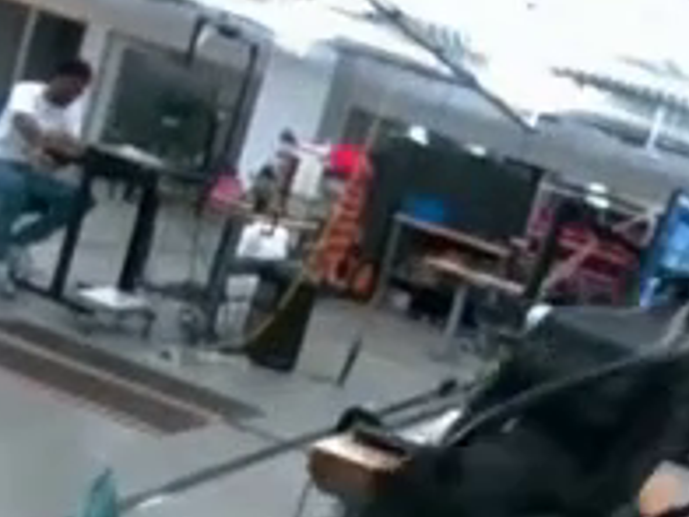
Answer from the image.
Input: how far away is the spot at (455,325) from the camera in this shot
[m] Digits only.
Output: 5.5
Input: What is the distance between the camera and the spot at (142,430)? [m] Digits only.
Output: 4.7
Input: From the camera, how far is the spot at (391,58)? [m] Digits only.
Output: 5.6
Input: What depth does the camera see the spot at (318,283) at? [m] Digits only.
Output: 5.6
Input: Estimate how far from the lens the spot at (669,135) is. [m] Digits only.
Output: 5.1
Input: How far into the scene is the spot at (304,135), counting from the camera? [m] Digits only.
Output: 5.7
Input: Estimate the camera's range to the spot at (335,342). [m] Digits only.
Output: 5.8
